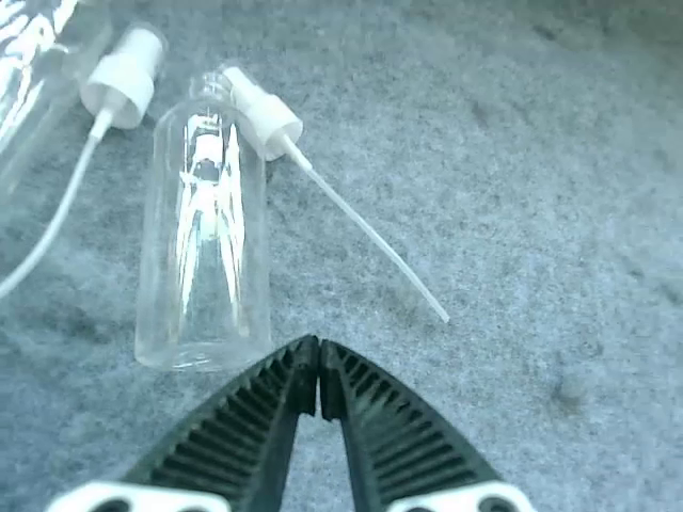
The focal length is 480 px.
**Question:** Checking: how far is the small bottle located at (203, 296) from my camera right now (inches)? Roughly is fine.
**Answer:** Approx. 7 inches.

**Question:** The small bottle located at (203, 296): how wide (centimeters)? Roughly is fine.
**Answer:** Approx. 5 centimeters.

